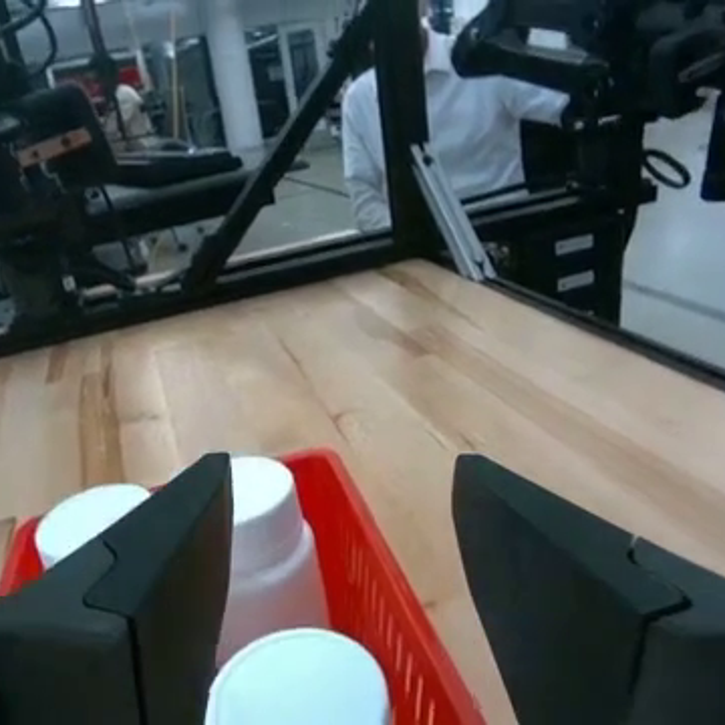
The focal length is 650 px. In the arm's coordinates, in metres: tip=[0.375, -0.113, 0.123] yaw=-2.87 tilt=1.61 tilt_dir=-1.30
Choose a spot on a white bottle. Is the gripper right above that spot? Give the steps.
White bottle: at (276, 591)
Spot straight below the gripper: (370, 691)
Error right in the image ≈ -0.024 m
Error up in the image ≈ 0.072 m
Image right, in the arm's axes = (cos(yaw), sin(yaw)) = (cos(-2.87), sin(-2.87)) = (-0.963, -0.268)
Image up, in the arm's axes = (-sin(yaw), cos(yaw)) = (0.268, -0.963)
Move = error right * image right + error up * image up = -0.024 * (-0.963, -0.268) + 0.072 * (0.268, -0.963) = (0.042, -0.063) m
New position = tip + move = (0.375, -0.113) + (0.042, -0.063) = (0.417, -0.176) m
Length of the move = sqrt(0.042^2 + (-0.063)^2) = 0.076 m
Lined up (within 0.02 m)? 0.076 >= 0.02, so no
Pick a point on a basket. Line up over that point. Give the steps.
Basket: at (363, 556)
Spot straight below the gripper: (370, 691)
Error right in the image ≈ 0.004 m
Error up in the image ≈ 0.074 m
Image right, in the arm's axes = (cos(yaw), sin(yaw)) = (cos(-2.87), sin(-2.87)) = (-0.963, -0.268)
Image up, in the arm's axes = (-sin(yaw), cos(yaw)) = (0.268, -0.963)
Move = error right * image right + error up * image up = 0.004 * (-0.963, -0.268) + 0.074 * (0.268, -0.963) = (0.016, -0.072) m
New position = tip + move = (0.375, -0.113) + (0.016, -0.072) = (0.391, -0.185) m
Length of the move = sqrt(0.016^2 + (-0.072)^2) = 0.074 m
Already lined up (within 0.02 m)? 0.074 >= 0.02, so no
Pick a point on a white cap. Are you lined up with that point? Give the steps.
White cap: at (81, 516)
Spot straight below the gripper: (370, 691)
Error right in the image ≈ -0.078 m
Error up in the image ≈ 0.071 m
Image right, in the arm's axes = (cos(yaw), sin(yaw)) = (cos(-2.87), sin(-2.87)) = (-0.963, -0.268)
Image up, in the arm's axes = (-sin(yaw), cos(yaw)) = (0.268, -0.963)
Move = error right * image right + error up * image up = -0.078 * (-0.963, -0.268) + 0.071 * (0.268, -0.963) = (0.094, -0.047) m
New position = tip + move = (0.375, -0.113) + (0.094, -0.047) = (0.469, -0.160) m
Length of the move = sqrt(0.094^2 + (-0.047)^2) = 0.105 m
Lined up (within 0.02 m)? 0.105 >= 0.02, so no
